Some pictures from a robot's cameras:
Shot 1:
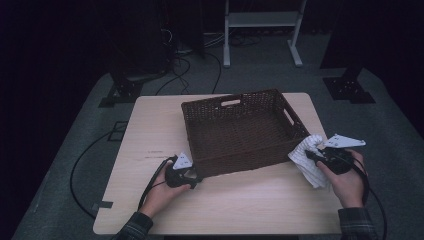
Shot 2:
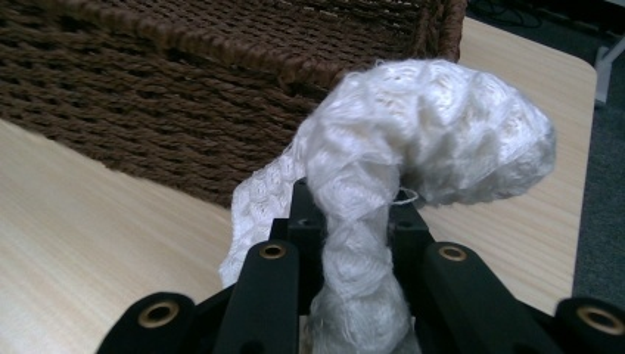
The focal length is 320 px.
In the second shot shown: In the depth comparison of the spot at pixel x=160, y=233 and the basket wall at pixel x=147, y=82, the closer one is the basket wall at pixel x=147, y=82.
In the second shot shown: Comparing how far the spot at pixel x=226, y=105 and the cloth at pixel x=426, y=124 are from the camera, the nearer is the cloth at pixel x=426, y=124.
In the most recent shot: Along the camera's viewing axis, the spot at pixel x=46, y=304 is 0.173 m out.
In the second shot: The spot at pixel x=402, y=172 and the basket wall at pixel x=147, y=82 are 0.121 m apart.
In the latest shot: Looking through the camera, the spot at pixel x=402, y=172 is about 0.086 m away.
